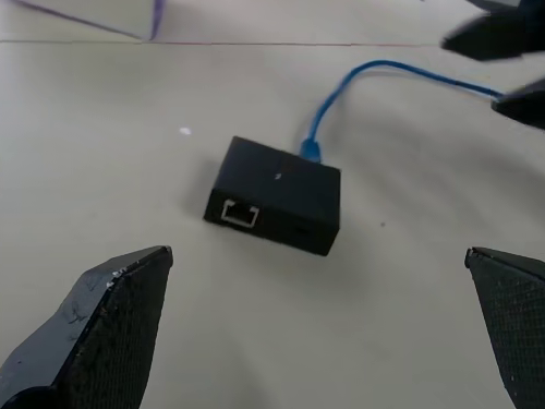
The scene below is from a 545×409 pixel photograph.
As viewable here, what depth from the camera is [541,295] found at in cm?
7.0

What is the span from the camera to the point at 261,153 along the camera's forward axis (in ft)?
0.658

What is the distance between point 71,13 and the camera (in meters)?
0.279

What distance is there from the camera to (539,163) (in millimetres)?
323

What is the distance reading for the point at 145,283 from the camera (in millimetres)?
85

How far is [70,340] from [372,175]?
0.692 feet

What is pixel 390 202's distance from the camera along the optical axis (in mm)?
235

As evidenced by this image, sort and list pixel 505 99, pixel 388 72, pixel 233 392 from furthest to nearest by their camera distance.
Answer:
pixel 388 72, pixel 505 99, pixel 233 392

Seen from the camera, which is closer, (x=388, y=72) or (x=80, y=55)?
(x=80, y=55)

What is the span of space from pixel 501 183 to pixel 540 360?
0.241 meters

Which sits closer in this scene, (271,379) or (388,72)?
(271,379)

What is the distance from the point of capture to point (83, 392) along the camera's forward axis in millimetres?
60

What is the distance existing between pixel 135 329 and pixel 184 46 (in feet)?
0.869

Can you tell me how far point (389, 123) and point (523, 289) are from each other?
24.1cm

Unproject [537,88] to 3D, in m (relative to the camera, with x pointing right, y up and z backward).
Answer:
(0.120, 0.053, -0.192)

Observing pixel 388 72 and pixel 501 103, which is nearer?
pixel 501 103

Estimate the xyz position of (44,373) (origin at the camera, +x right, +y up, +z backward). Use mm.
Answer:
(-31, -23, -57)

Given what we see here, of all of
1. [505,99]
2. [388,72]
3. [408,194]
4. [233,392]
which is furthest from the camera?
[388,72]

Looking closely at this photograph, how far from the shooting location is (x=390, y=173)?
0.256m

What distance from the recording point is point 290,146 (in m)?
0.247

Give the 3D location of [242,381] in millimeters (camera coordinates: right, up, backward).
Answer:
(-9, -56, -133)

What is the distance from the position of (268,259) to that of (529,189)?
21.0cm

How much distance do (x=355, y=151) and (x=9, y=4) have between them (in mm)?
234
